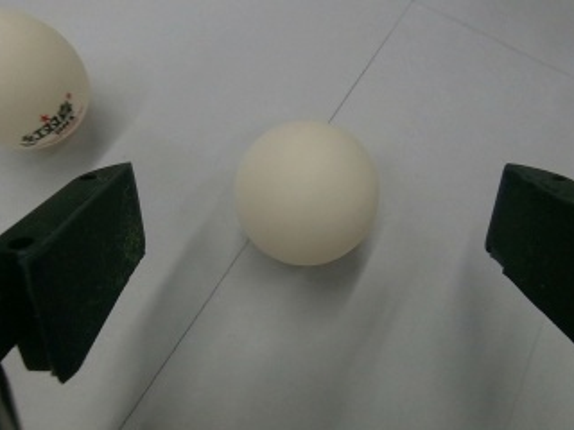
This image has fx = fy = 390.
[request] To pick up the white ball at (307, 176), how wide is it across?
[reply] around 0.037m
